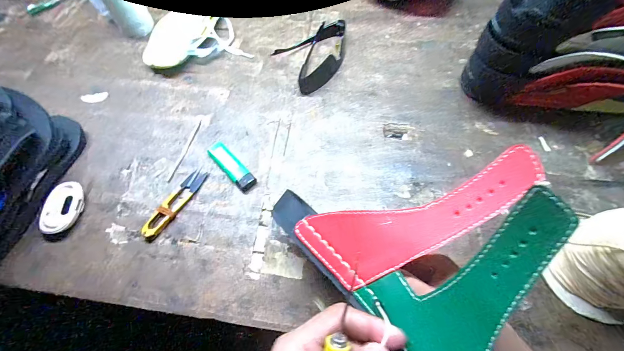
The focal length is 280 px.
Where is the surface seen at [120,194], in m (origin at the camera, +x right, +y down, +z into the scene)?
(-0.243, 0.025, 0.361)

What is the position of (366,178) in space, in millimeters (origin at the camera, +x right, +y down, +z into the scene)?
(69, 4, 360)

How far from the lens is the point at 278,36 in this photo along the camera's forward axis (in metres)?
0.48

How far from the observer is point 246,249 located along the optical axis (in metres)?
0.33

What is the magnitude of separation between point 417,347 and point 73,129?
18.24 inches

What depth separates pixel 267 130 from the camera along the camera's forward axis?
399mm

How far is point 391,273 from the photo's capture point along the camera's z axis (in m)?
0.21

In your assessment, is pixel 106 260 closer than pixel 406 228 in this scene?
No

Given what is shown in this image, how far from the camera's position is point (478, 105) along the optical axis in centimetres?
38.8

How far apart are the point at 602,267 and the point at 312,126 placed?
0.33 meters

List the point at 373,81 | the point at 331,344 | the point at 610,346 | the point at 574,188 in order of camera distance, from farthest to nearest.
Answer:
the point at 373,81 → the point at 574,188 → the point at 610,346 → the point at 331,344

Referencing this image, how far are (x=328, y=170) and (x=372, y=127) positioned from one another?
0.09m

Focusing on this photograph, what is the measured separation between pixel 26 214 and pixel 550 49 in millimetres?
624

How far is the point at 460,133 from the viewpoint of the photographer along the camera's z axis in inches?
15.02

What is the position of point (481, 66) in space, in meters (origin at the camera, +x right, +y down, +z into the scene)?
(0.213, -0.137, 0.357)

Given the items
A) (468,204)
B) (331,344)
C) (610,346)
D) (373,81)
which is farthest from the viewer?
(373,81)

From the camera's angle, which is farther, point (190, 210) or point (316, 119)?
point (316, 119)

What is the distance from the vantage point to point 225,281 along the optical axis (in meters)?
0.31

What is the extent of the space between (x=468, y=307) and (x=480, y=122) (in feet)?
0.95

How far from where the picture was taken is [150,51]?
44.6cm

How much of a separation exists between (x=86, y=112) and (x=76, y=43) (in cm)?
16.2

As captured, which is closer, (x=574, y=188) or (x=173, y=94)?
(x=574, y=188)

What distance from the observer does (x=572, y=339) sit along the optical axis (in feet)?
0.89
